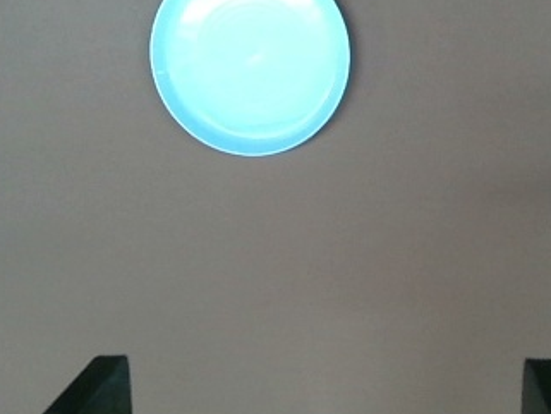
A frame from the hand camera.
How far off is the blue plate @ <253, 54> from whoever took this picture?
about 622mm
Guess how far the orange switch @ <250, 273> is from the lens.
This photo doesn't show any orange switch.
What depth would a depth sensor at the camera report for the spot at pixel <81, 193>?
about 698mm
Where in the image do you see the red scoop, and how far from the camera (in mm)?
This photo doesn't show any red scoop.
